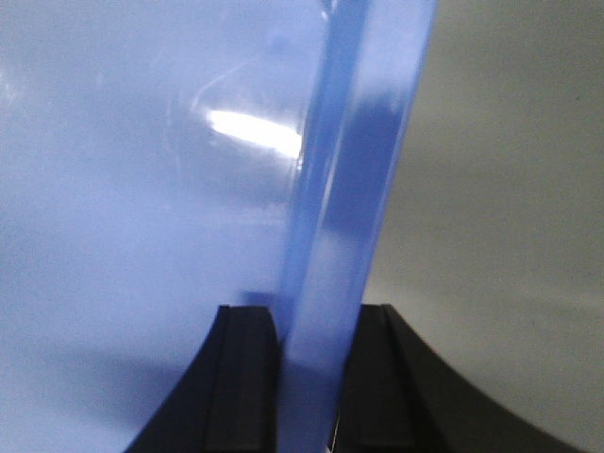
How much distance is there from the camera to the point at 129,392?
0.150m

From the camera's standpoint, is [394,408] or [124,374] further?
[124,374]

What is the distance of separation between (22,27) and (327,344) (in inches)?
4.83

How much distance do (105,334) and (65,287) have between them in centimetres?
1.9

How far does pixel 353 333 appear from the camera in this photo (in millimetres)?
95

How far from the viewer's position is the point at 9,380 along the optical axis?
14.7 centimetres

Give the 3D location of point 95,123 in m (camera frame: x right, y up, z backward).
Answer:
(-0.061, 0.026, -0.138)

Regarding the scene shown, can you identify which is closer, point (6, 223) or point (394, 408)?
point (394, 408)

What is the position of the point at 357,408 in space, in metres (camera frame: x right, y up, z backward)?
(0.009, -0.033, -0.077)

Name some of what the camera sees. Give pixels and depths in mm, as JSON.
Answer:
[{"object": "tray", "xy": [142, 236], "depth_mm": 142}]

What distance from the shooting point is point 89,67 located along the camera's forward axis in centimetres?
13.6

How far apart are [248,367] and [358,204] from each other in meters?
0.038

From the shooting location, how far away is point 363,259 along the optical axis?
0.096 metres

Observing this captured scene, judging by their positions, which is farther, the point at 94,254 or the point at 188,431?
the point at 94,254

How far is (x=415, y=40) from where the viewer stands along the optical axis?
0.092 m

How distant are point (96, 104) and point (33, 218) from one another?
40mm

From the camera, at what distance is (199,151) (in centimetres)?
13.9

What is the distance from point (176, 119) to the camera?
5.42 inches
